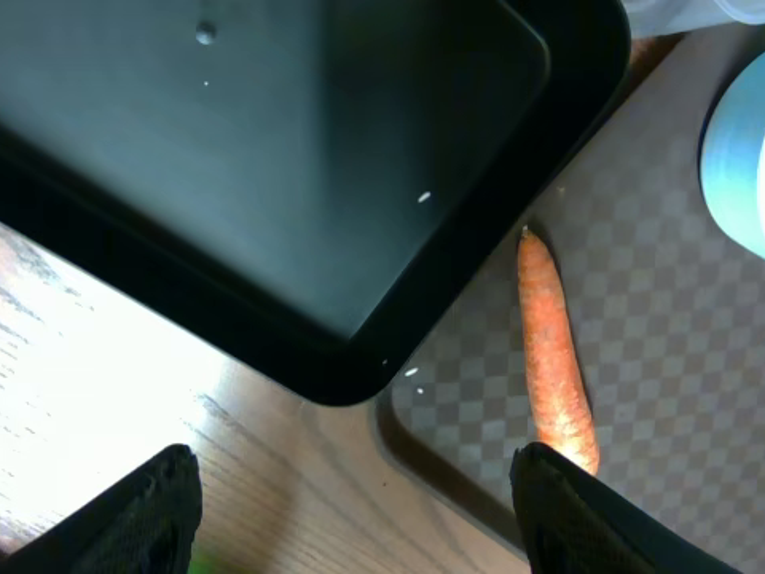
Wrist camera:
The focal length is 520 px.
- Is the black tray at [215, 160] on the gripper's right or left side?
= left
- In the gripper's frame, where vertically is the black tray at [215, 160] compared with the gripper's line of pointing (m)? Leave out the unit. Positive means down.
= -0.025
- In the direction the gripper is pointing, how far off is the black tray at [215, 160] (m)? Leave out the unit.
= 0.144
